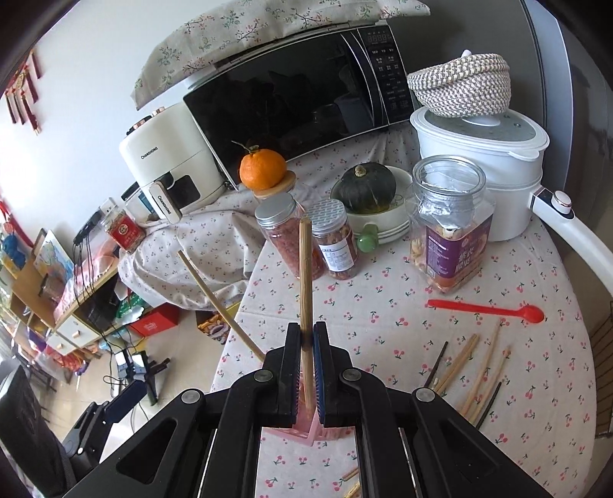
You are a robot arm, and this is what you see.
the spot at (117, 317) or the spot at (263, 396) farther away - the spot at (117, 317)
Distance (the spot at (167, 326), the spot at (247, 204)) - 29.6 inches
range to the spot at (247, 204) - 21.3 inches
camera distance the spot at (167, 326) minus the spot at (367, 385) - 33.3 inches
